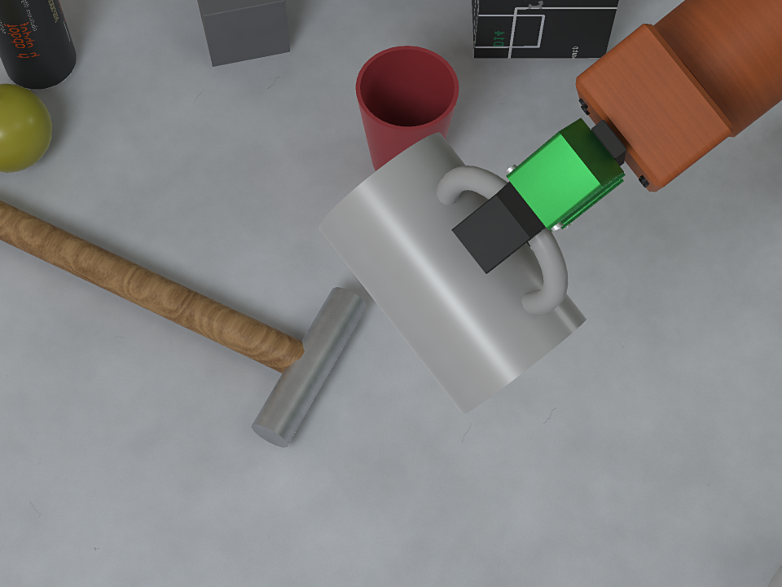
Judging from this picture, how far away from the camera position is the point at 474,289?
0.55m

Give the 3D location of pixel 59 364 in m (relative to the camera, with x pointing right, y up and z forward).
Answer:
(-0.221, -0.048, 0.894)

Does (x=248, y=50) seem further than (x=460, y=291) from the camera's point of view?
Yes

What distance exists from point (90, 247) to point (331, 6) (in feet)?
0.91

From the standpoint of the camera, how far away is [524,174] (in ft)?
1.63

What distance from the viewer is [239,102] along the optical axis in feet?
3.25

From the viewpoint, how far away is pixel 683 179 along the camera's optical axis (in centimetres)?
96.4

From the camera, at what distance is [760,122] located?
98.7cm

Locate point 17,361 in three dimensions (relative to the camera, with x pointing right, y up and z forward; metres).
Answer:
(-0.249, -0.045, 0.895)

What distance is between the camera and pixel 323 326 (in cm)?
87.9

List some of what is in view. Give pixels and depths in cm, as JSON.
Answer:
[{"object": "hammer", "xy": [206, 317], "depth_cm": 88.3}]

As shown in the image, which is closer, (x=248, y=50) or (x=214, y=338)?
(x=214, y=338)

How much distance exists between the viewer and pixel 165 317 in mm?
897

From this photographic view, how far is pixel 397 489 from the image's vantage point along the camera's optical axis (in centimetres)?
85.6

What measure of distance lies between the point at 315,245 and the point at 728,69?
0.46 metres

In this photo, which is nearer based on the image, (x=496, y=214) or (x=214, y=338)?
(x=496, y=214)

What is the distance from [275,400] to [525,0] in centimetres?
33.8

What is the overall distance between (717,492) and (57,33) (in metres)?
0.55
